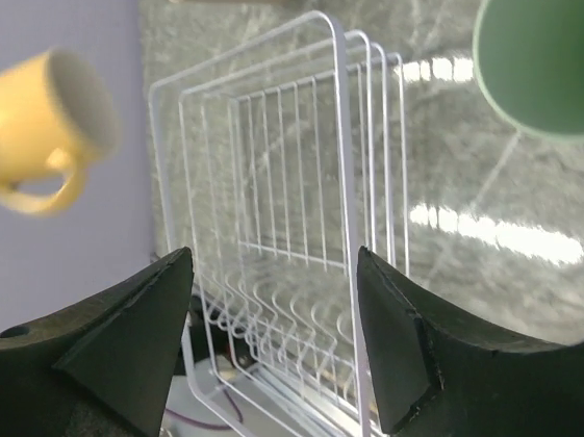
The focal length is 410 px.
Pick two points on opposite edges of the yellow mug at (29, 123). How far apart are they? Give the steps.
Actual size ≈ 10.6 cm
Edge pixels: (3, 73), (71, 204)
Size in pixels = √((71 - 3)² + (204 - 73)²) = 148 px
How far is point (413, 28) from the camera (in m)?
0.342
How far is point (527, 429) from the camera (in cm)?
4.7
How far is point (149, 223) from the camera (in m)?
0.877
